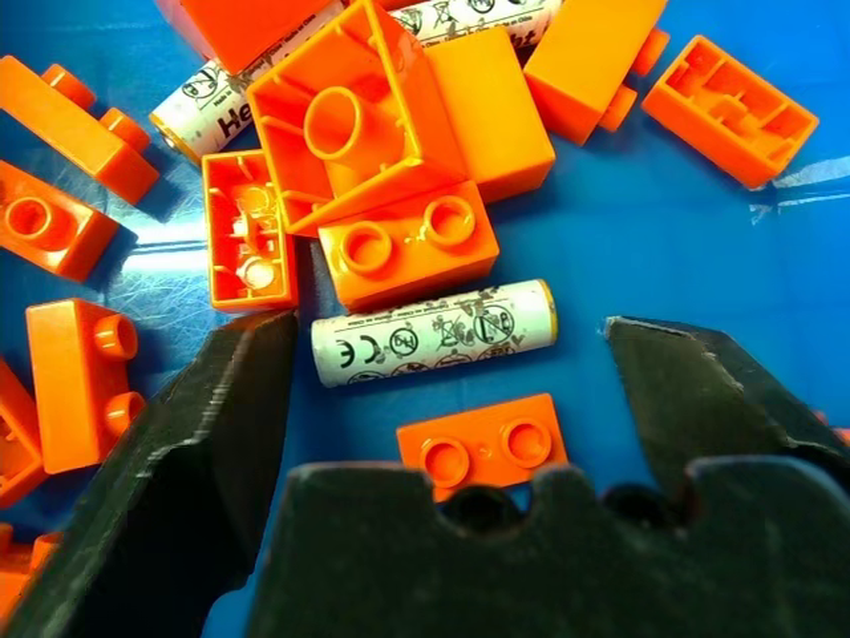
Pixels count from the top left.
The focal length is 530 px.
> Depth to the battery at (433, 332), please.
around 95 millimetres
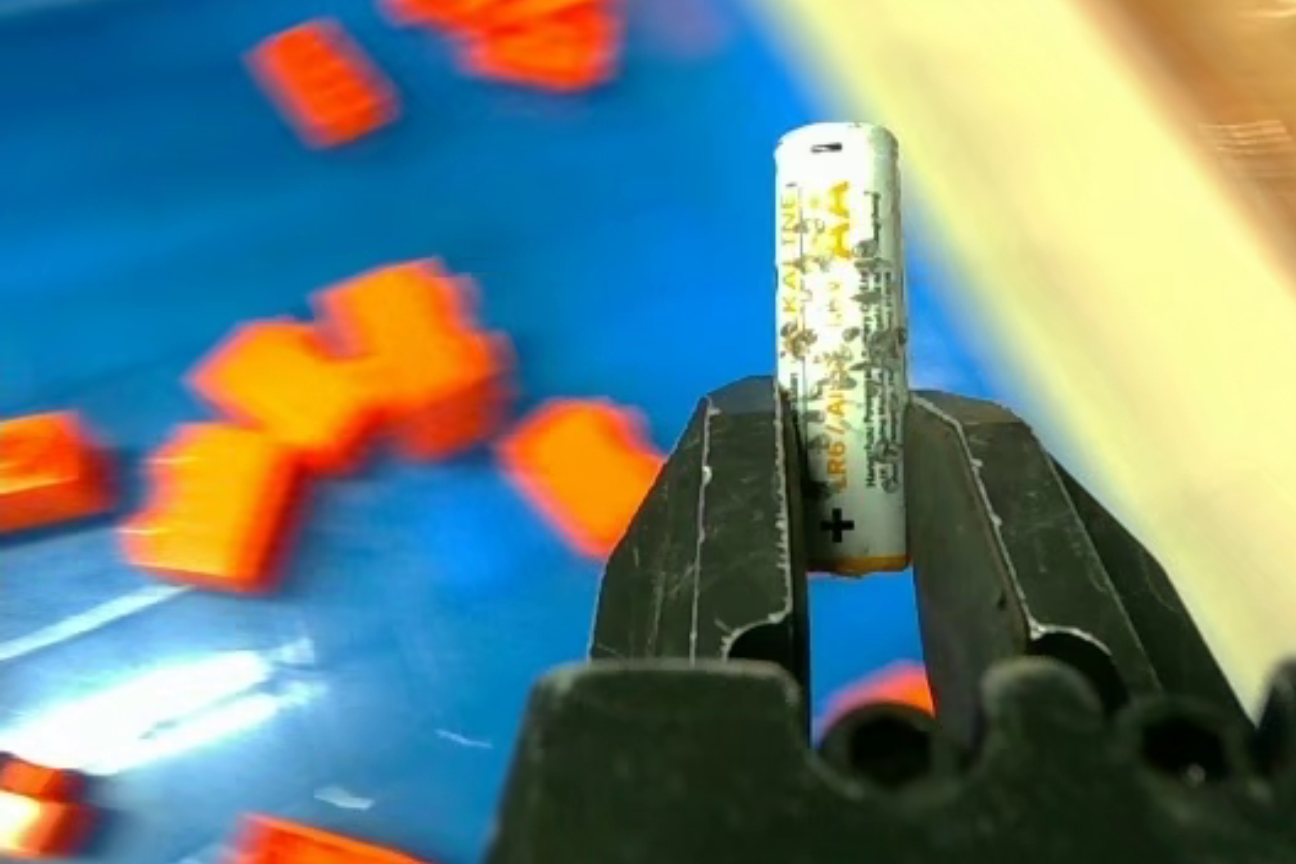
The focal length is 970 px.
> Depth to the battery at (843, 335), please.
around 106 millimetres
